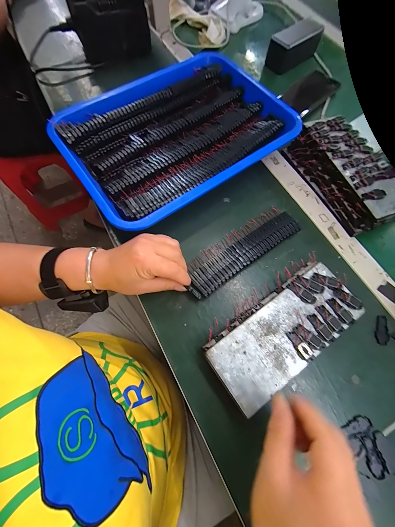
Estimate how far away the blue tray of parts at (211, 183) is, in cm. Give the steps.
Edges: (102, 214), (285, 103)
Real span ≈ 36.8 cm
Span in pixels = √((285 − 102)² + (214 − 103)²) = 214 px
Focal length ≈ 210 px
Depth = focal length × real span / span in pixels = 210 × 36.8 / 214 = 36.1 cm
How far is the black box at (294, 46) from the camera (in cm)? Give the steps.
Edges: (265, 61), (324, 28)
Real span ≈ 14.8 cm
Span in pixels = √((324 − 265)² + (61 − 28)²) = 68 px
Depth = focal length × real span / span in pixels = 210 × 14.8 / 68 = 45.7 cm
